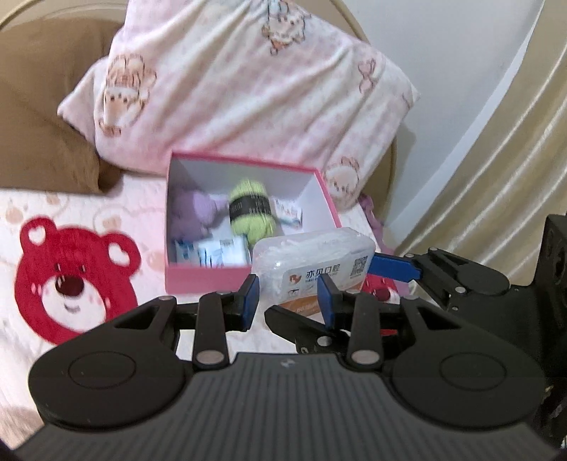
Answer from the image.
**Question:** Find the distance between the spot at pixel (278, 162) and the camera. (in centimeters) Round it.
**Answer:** 47

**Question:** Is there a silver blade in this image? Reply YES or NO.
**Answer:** NO

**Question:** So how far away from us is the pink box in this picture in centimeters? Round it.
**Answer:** 34

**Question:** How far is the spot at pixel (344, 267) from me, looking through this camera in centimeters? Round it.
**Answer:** 17

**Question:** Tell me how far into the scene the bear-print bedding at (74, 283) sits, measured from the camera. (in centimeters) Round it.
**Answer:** 29

